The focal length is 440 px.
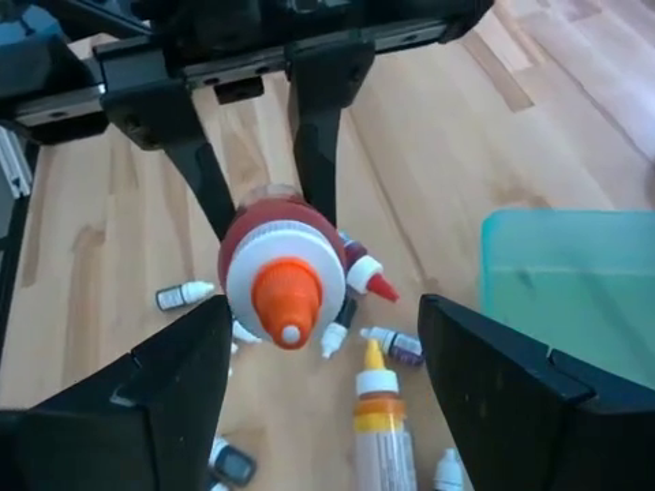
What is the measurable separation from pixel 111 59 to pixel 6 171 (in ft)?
1.460

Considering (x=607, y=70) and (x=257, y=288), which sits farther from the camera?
(x=607, y=70)

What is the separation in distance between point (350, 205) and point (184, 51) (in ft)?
0.870

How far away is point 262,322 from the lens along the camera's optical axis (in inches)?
3.52

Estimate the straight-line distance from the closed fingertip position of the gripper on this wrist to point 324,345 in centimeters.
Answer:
22.7

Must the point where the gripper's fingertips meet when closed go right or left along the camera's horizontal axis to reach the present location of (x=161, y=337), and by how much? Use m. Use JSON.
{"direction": "left", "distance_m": 0.032}

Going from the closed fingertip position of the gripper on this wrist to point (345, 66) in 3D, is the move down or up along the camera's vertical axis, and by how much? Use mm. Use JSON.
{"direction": "up", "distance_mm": 80}

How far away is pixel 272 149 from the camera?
1.509 feet

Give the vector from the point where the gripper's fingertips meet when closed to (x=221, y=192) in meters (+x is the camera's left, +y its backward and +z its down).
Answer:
(0.041, -0.051, -0.037)

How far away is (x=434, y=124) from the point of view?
44.5 centimetres

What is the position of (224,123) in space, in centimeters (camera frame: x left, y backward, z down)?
(11.7, -49.3, -13.8)

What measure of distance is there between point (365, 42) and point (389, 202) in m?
0.259

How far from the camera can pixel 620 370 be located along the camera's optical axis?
305 millimetres

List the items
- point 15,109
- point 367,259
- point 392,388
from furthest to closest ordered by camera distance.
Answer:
point 367,259 > point 392,388 > point 15,109

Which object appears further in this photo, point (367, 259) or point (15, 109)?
point (367, 259)

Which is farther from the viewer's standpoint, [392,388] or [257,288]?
[392,388]

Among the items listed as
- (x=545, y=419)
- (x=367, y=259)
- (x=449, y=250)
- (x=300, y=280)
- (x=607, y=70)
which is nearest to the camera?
(x=545, y=419)

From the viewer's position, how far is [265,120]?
0.485 meters

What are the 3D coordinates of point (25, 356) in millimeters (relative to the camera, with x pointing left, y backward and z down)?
(267, -371, 98)

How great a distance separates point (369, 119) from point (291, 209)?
372 millimetres

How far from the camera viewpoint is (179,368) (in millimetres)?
67

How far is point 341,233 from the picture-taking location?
14.04 inches

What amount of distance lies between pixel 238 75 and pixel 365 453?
225 millimetres

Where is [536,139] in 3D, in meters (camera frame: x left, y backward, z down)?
(-0.189, -0.417, -0.096)

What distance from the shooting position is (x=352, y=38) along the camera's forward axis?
16.4 centimetres

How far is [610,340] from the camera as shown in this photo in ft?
1.036

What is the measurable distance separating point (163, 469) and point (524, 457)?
5.5 cm
